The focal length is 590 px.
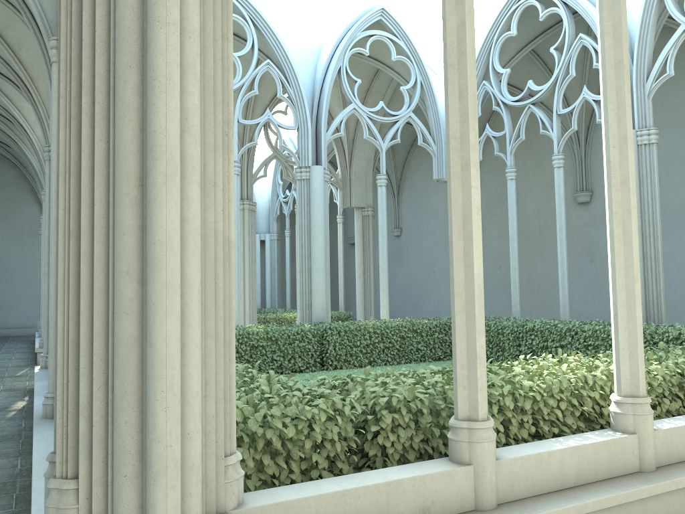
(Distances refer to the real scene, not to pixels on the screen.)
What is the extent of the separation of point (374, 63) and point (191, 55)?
13.0 metres

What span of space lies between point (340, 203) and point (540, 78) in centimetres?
649

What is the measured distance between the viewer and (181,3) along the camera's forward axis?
238cm

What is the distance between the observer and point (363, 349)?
442 inches

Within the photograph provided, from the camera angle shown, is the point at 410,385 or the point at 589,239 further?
the point at 589,239

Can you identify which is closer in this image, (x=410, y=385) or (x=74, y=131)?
(x=74, y=131)

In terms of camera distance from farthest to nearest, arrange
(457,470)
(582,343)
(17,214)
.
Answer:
(17,214)
(582,343)
(457,470)

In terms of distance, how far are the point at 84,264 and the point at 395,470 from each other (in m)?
1.79

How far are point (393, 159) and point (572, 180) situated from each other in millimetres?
8330

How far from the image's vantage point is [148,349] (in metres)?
2.18

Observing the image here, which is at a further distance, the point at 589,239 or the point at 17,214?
the point at 17,214

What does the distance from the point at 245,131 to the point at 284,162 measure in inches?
59.5

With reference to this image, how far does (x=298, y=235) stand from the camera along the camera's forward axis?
12.0m

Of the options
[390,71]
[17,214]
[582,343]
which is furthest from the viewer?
[17,214]

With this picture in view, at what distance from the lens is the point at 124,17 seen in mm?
2289

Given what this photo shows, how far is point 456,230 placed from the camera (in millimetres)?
3196

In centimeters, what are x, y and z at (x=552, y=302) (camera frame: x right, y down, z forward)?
(597, 130, 1683)

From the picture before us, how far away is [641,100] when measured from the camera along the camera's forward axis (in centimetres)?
975

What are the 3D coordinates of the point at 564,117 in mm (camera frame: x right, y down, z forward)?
(6006, -3766, 16018)

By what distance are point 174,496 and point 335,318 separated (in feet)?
51.3

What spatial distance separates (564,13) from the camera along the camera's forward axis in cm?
1121

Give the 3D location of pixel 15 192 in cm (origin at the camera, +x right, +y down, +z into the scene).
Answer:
(-1375, -272, 2496)

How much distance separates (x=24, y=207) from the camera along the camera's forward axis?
25.1 m
